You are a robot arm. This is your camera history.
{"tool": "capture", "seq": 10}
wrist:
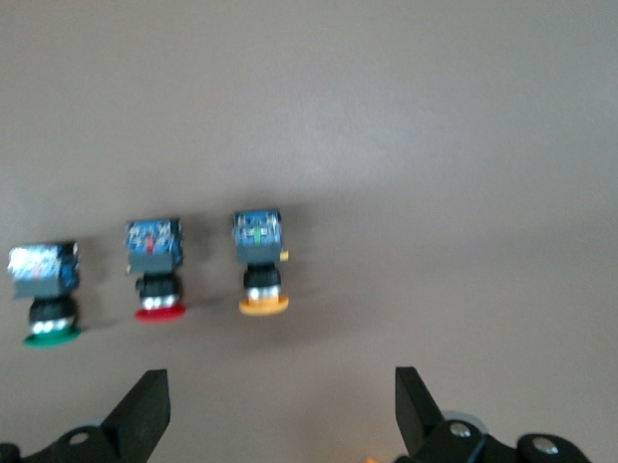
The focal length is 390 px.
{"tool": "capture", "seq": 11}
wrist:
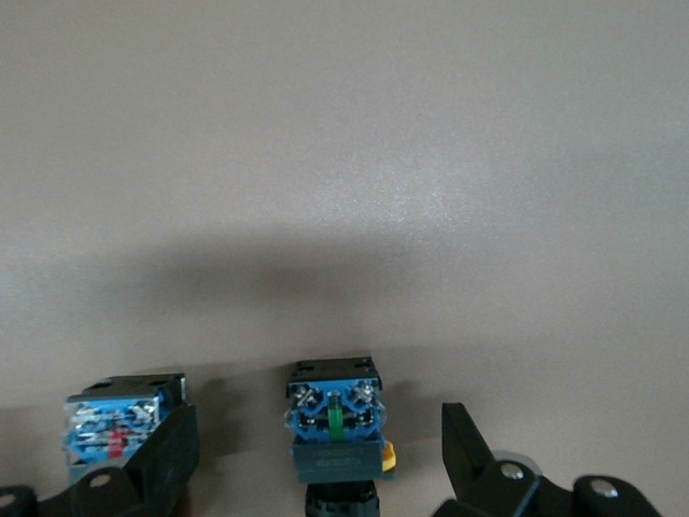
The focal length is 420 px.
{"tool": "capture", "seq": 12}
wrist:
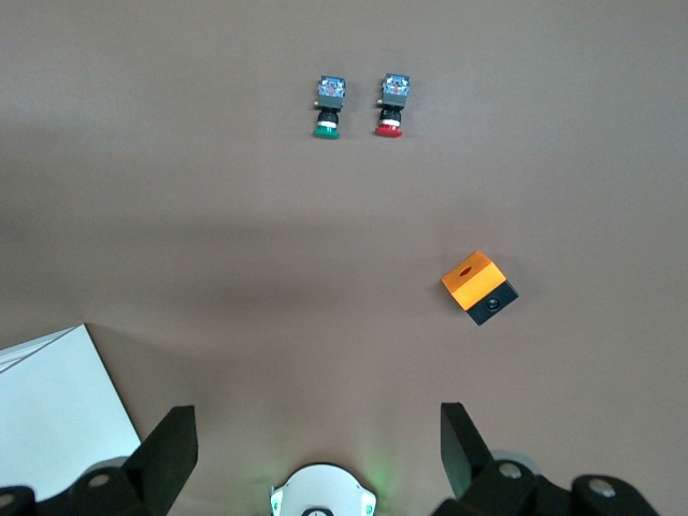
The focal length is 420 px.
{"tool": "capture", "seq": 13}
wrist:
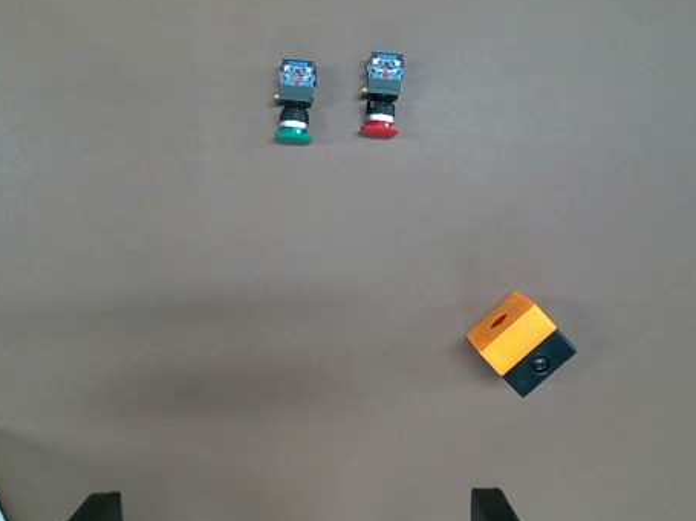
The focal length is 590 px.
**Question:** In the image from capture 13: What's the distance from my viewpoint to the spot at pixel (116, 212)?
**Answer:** about 63.6 centimeters

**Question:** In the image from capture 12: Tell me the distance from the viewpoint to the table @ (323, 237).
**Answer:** about 64.2 centimeters

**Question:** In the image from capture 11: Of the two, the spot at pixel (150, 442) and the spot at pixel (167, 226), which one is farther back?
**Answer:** the spot at pixel (167, 226)

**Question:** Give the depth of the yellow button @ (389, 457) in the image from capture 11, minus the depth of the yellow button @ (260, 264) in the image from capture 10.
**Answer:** -14.1 centimeters

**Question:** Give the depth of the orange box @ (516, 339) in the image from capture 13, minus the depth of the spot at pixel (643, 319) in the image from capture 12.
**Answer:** -8.7 centimeters

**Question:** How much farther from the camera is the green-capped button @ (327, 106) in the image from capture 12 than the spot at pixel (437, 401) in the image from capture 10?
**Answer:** 22.9 centimeters

